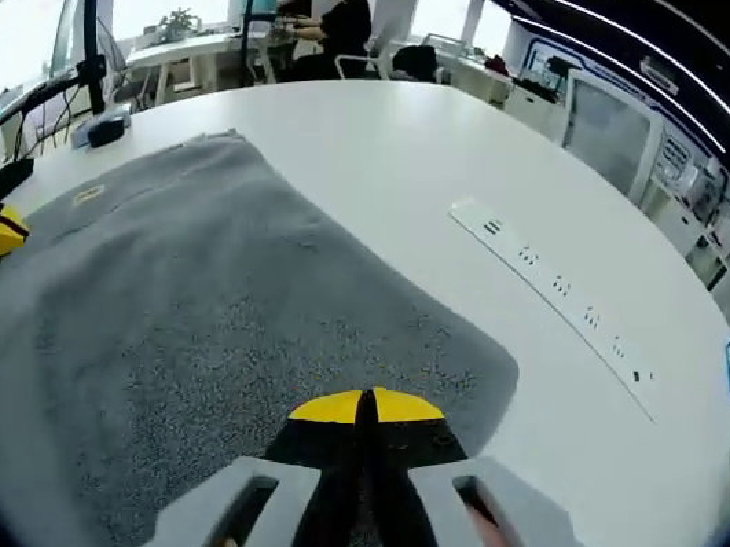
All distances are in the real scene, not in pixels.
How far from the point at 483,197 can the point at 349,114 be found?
0.231 metres

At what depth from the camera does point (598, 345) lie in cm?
17.6

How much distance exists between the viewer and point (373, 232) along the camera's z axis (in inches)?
8.33

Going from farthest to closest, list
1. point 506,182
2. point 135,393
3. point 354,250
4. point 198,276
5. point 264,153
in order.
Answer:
point 506,182, point 264,153, point 354,250, point 198,276, point 135,393

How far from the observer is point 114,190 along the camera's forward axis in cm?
19.1

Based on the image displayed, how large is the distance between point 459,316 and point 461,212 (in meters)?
0.128

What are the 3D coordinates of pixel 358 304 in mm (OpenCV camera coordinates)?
(-4, 17, 160)

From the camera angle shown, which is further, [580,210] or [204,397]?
[580,210]

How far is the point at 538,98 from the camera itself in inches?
67.88

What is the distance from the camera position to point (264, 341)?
0.445 feet

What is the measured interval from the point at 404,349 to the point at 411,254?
8.3cm

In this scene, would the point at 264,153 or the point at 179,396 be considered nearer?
the point at 179,396

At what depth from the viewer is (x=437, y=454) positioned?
6.7 centimetres

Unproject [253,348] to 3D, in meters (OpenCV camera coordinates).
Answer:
(-0.054, 0.037, 0.132)

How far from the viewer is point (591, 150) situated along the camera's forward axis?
704 mm

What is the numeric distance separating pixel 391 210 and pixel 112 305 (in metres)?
0.217

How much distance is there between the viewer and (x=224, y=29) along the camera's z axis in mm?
1904
